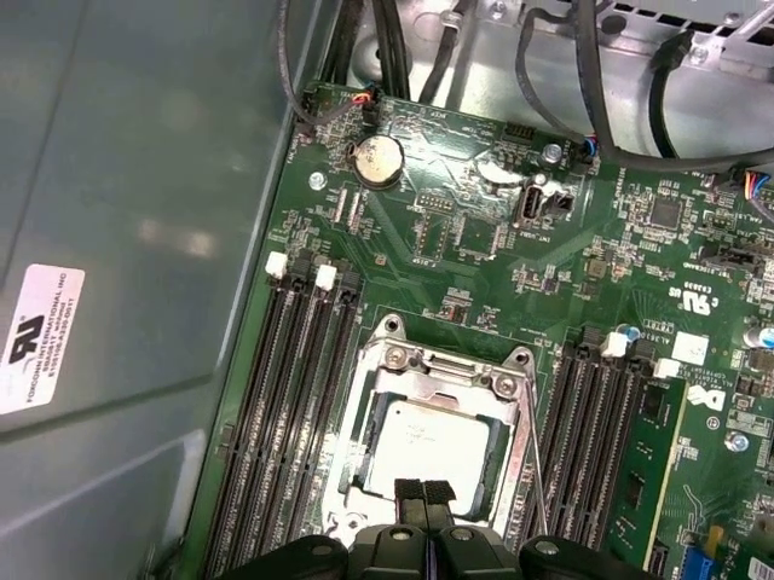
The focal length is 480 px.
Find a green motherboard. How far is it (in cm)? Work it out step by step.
Pixel: (498, 247)
Endpoints: (239, 337), (744, 339)
Span in the image = sqrt((744 - 239)**2 + (339 - 337)**2) = 505 px
Actual span ~ 21.1 cm
Depth = focal length * actual span / span in the image = 480 * 21.1 / 505 = 20.1 cm
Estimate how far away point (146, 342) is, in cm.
13.9
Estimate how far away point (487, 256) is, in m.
0.202
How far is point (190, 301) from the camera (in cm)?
15.9
